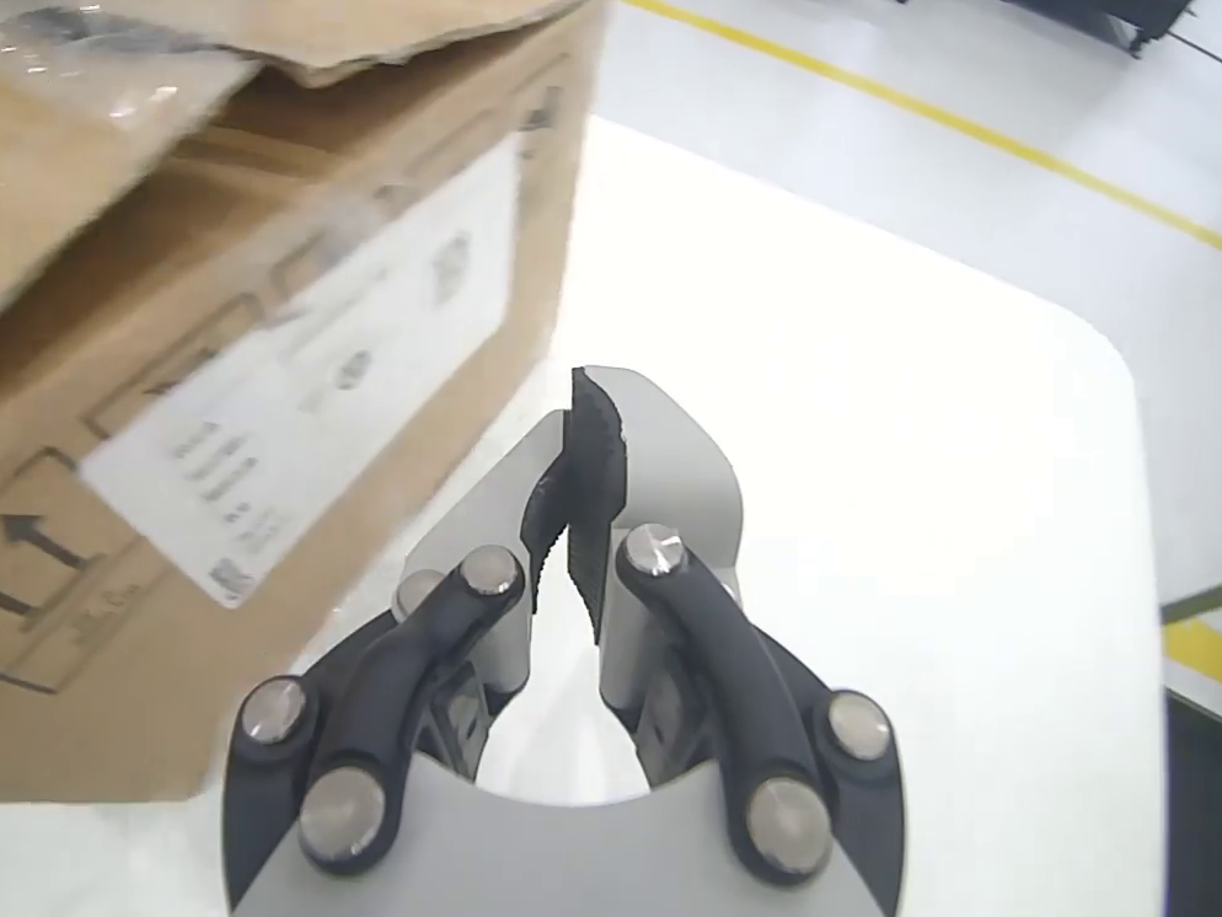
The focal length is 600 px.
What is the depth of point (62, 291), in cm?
9.1
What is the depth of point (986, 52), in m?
2.051
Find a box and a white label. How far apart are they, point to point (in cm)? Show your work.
Box: pixel (199, 165), depth ≈ 10.9 cm
White label: pixel (226, 471), depth ≈ 12.5 cm
Difference in the image plane ≈ 5.9 cm
Depth difference = 12.5 - 10.9 = 1.6 cm
Total distance = sqrt(difference in the image plane^2 + depth difference^2) = sqrt(5.9^2 + 1.6^2) = 6.1 cm
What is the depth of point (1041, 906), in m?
0.195
